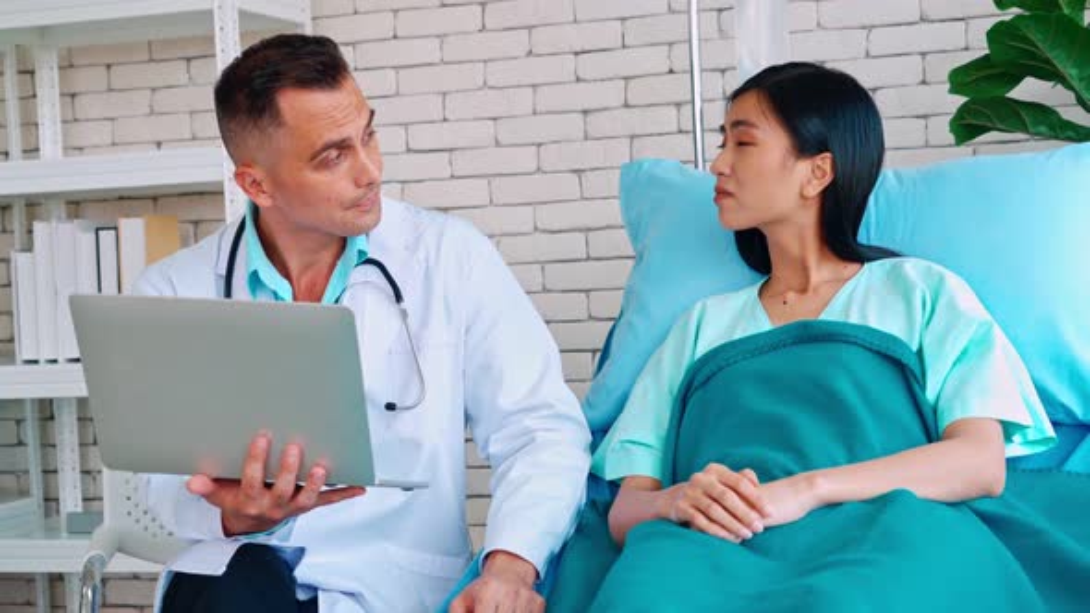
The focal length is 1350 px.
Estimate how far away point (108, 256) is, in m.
3.195
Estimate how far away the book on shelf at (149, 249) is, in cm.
317.4
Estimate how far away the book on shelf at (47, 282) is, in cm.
322.1
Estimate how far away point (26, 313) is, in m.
3.244
